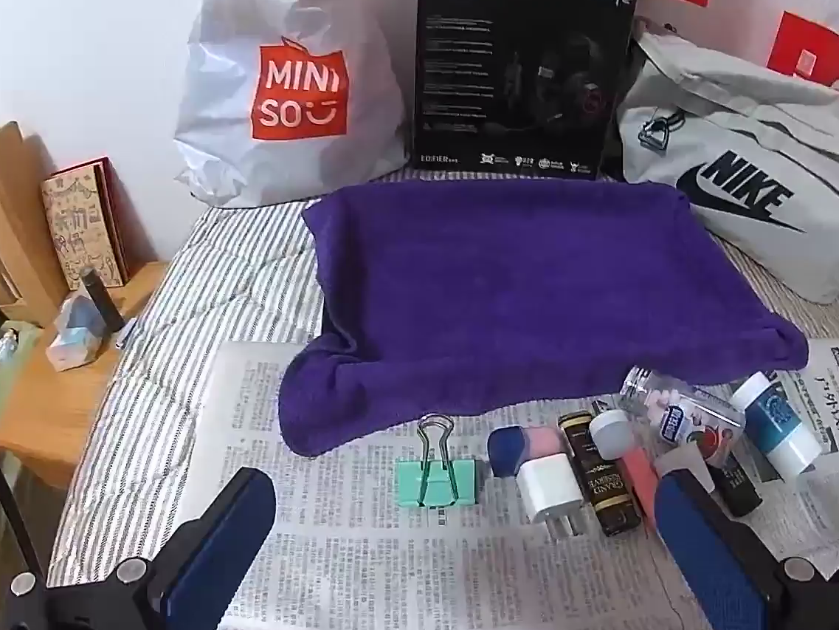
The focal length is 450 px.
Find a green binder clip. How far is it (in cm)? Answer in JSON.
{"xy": [446, 481], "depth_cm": 23.5}
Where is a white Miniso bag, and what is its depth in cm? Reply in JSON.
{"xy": [290, 101], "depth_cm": 32.2}
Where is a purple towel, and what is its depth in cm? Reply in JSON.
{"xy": [471, 295], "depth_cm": 34.1}
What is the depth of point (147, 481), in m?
0.23
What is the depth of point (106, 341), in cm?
50.0
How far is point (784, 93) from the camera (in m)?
0.33
